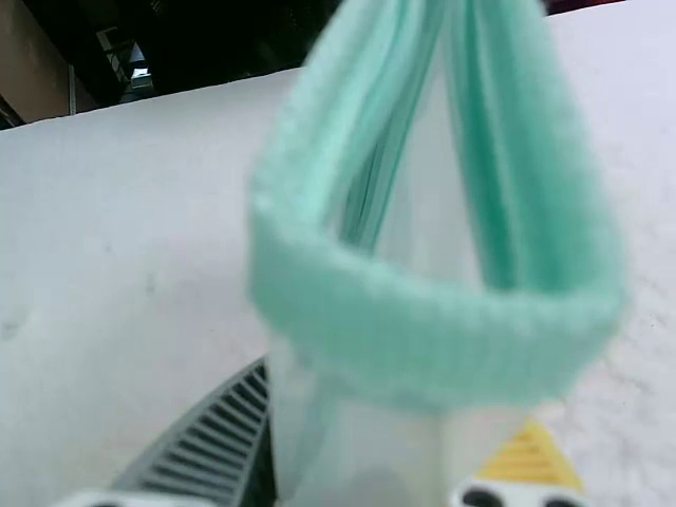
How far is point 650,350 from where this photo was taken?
0.800 feet

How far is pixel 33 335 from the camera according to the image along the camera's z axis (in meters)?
0.274

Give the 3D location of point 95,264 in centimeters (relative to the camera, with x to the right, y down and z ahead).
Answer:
(-15.3, 0.7, 30.3)

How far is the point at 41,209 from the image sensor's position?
336 mm

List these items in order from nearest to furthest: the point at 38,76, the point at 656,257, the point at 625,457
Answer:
1. the point at 625,457
2. the point at 656,257
3. the point at 38,76

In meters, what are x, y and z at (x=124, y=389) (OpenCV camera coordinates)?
(-0.112, 0.071, 0.251)

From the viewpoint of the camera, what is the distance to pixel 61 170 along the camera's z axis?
0.360 m

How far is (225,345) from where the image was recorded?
26.2 centimetres

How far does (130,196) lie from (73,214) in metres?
0.039

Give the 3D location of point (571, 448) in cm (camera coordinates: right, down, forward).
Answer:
(10.8, 8.9, 21.9)

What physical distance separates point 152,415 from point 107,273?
4.05 inches

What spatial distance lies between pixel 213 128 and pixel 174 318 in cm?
17.1

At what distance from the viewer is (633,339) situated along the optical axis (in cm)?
24.8

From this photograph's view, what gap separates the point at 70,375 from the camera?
258mm

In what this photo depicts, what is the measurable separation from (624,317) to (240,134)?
0.937 feet

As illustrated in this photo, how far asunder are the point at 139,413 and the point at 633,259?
284 millimetres

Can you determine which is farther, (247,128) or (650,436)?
(247,128)

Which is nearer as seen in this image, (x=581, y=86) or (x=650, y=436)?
(x=650, y=436)

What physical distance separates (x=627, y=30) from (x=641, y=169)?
0.572ft

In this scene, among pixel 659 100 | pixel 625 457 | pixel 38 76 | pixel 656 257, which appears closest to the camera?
pixel 625 457

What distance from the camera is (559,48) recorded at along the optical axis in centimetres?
40.5

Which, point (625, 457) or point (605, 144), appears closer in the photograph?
point (625, 457)

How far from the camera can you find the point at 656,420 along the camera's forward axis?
0.223m
